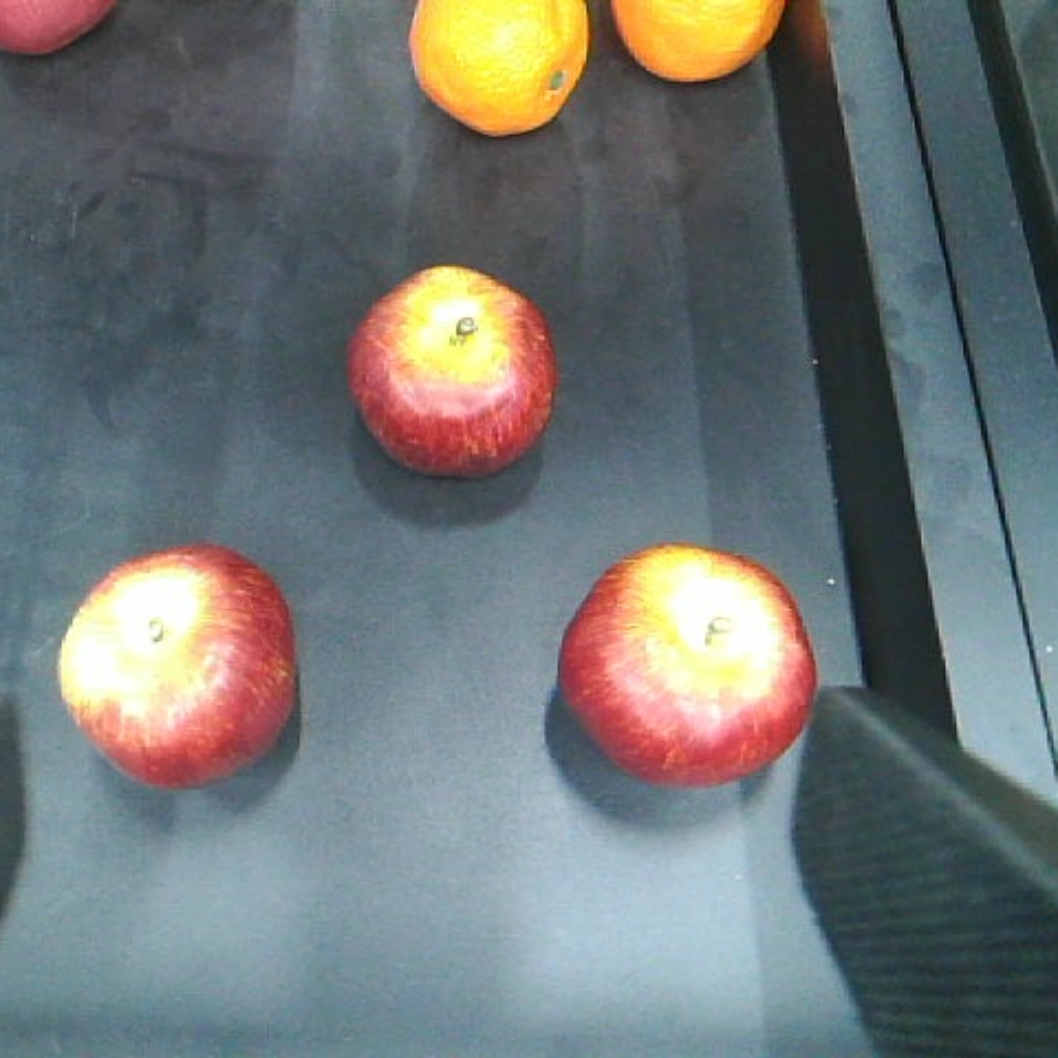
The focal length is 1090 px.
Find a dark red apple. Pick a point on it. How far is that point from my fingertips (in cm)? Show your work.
Where the fingertips would meet: at (415, 764), depth ≈ 12.0 cm
Dark red apple: at (686, 649), depth ≈ 32.6 cm
Ahead = object depth - fingertip depth = 32.6 - 12.0 = 20.6 cm
Right of the fingertips ≈ 8.1 cm
Down from the fingertips ≈ 1.7 cm
Distance = √(ahead² + right² + down²) = √(20.6² + 8.1² + 1.7²) = 22.2 cm
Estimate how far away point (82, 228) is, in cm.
50.0
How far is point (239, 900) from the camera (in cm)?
38.0
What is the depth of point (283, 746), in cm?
39.9
